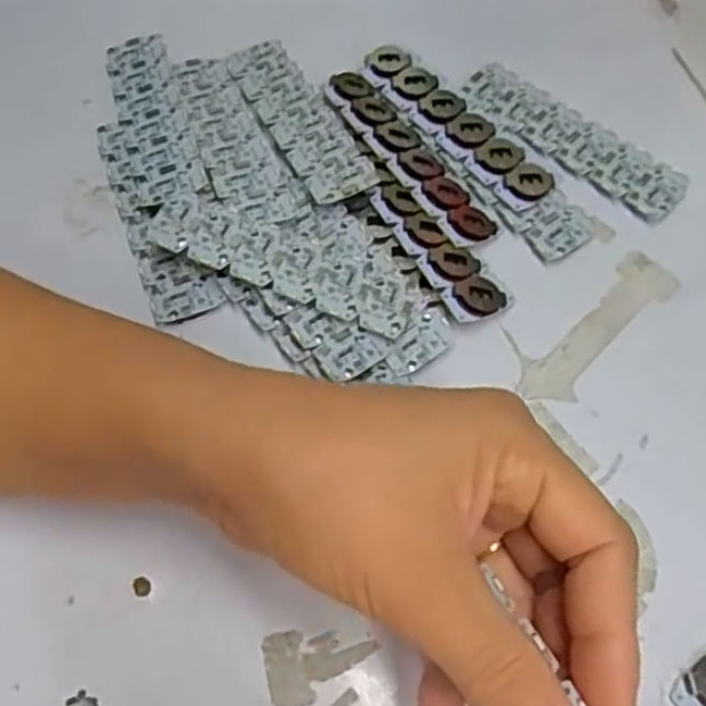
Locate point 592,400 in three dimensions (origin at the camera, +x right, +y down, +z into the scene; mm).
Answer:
(92, 18, 310)

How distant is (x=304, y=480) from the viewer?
205 mm

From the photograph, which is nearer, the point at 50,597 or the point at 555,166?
the point at 50,597

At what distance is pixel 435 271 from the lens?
0.32 meters

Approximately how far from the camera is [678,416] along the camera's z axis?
31.1 cm

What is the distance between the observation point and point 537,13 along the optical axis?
39.8 centimetres

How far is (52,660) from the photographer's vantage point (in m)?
0.26

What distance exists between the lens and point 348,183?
328 millimetres

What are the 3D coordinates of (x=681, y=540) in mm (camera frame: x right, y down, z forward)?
(117, 66, 292)

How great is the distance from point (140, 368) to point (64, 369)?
0.080 ft

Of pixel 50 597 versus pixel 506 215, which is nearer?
pixel 50 597

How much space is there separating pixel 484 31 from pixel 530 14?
2.9 cm

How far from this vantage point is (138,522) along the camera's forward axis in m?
0.28

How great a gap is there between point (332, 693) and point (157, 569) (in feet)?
0.24

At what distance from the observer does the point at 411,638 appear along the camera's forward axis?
0.20 meters

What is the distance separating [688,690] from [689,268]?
16.6cm

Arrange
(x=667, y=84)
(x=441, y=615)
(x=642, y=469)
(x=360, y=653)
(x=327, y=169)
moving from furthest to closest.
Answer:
(x=667, y=84)
(x=327, y=169)
(x=642, y=469)
(x=360, y=653)
(x=441, y=615)

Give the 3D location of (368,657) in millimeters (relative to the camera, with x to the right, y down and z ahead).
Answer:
(5, 102, 268)

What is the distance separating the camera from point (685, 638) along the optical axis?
278 millimetres

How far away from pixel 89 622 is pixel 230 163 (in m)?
0.19

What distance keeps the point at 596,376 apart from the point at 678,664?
0.10 m

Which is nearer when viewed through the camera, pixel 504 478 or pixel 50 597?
pixel 504 478

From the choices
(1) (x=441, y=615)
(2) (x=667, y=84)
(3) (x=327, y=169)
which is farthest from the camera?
(2) (x=667, y=84)
